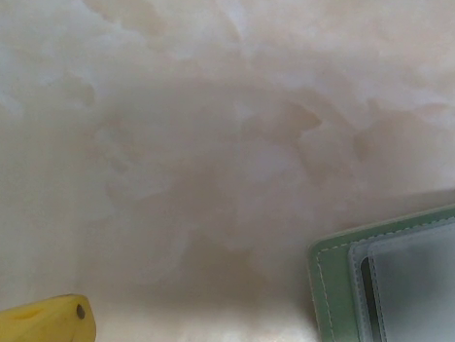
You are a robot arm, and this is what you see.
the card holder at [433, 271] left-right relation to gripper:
right
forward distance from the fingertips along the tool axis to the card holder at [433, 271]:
27 millimeters
